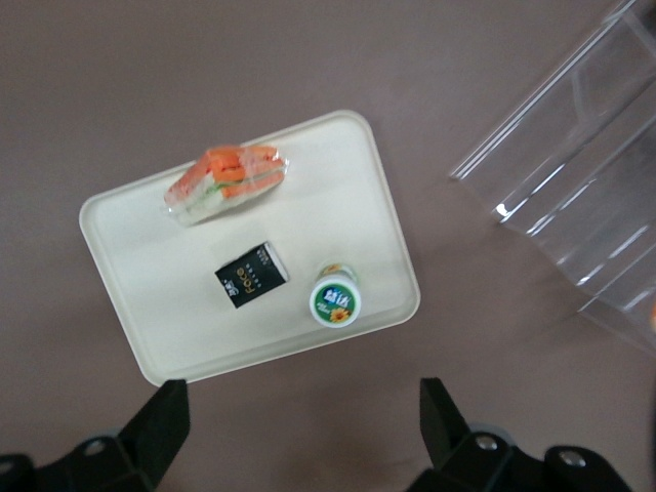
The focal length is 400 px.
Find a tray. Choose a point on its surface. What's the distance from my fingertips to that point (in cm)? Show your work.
Where the fingertips would meet: pixel (307, 382), depth ≈ 15.5 cm
Tray: pixel (132, 287), depth ≈ 51.3 cm
Forward = object depth - fingertip depth = 51.3 - 15.5 = 35.8 cm
Right of the fingertips ≈ -25.1 cm
Down from the fingertips ≈ 0.0 cm
Straight-line distance = sqrt(forward^2 + right^2 + down^2) = sqrt(35.8^2 + (-25.1)^2 + 0.0^2) = 43.7 cm
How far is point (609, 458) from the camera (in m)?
0.519
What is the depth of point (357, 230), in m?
0.485
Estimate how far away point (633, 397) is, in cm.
50.2
